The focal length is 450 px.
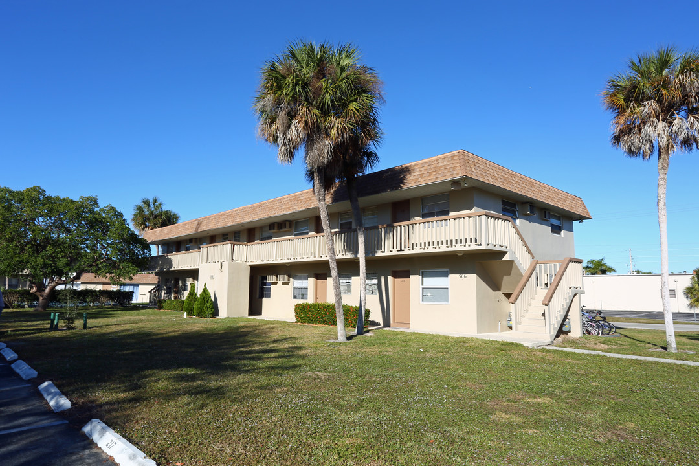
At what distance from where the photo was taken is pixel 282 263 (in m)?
22.7

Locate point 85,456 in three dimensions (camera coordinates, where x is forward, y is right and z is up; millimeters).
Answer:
(4719, -2766, -2339)

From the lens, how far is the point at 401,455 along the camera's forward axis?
4723 mm

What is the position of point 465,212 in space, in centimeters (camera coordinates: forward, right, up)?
(1514, 390, 68)

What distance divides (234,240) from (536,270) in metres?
19.6

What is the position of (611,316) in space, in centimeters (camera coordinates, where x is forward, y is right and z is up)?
(3262, 1898, -606)

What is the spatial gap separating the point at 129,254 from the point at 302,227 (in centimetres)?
1544

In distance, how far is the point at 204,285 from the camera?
81.5 feet

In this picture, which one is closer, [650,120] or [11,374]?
[11,374]

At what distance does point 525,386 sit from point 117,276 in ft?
97.1

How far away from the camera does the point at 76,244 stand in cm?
2867

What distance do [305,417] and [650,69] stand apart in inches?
532

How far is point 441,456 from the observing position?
15.5ft

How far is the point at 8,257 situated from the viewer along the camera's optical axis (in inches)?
1027

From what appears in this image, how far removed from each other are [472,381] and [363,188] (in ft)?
36.4

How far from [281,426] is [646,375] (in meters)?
7.87

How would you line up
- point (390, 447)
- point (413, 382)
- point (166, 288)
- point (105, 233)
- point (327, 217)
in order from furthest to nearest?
point (166, 288)
point (105, 233)
point (327, 217)
point (413, 382)
point (390, 447)

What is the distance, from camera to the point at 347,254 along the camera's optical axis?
18625 mm

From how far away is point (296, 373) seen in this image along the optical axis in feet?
29.3

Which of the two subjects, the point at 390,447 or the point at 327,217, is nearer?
the point at 390,447

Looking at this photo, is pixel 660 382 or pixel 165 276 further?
pixel 165 276

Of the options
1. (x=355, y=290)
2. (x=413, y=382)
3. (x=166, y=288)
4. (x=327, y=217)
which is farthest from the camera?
(x=166, y=288)

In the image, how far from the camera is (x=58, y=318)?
1680cm
